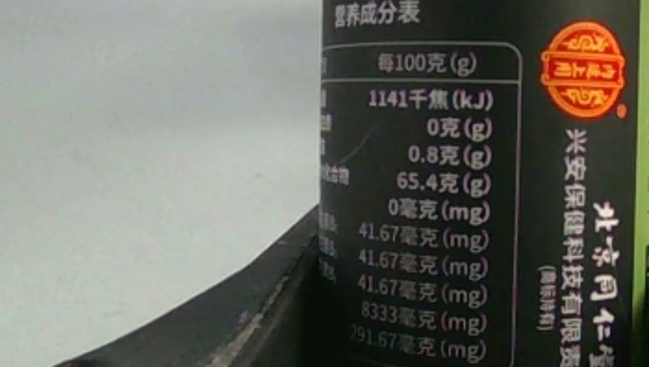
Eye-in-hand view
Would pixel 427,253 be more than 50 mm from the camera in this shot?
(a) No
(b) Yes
b
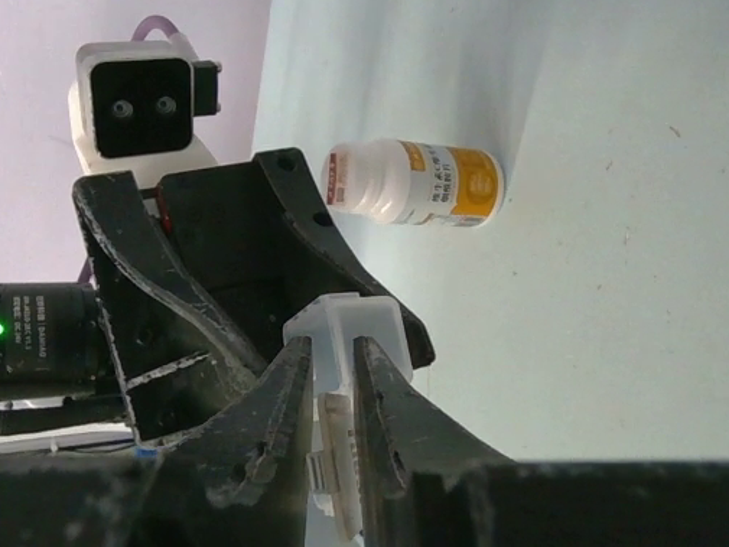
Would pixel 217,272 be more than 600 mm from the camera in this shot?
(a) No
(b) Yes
a
